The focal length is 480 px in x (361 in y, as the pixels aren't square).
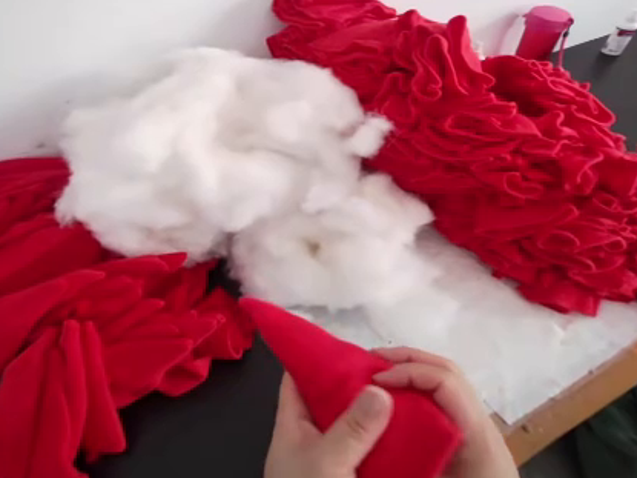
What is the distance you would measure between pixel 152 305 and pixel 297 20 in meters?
0.47

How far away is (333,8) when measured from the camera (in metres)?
0.53

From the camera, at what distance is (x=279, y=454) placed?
0.31 meters

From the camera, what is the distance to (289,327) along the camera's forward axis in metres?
0.34

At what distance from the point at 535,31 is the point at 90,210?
86.3 cm

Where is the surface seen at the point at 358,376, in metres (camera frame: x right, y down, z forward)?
(0.021, 0.100, 0.330)

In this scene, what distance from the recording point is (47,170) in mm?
596

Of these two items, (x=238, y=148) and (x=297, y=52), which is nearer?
(x=238, y=148)

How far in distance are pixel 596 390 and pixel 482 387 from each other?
113 mm

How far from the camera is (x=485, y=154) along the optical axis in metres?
0.49

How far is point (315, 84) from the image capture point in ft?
1.56

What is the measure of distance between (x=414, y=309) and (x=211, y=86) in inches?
15.16

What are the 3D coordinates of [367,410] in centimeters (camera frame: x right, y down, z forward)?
(2.2, 10.9, 29.5)

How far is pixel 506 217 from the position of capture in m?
0.58

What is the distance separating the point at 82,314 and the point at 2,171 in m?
0.28

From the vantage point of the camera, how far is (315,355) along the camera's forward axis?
332mm

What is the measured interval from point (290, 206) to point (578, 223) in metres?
0.31

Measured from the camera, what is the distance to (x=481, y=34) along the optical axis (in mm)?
876

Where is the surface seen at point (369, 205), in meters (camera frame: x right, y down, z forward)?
(0.053, -0.049, 0.529)
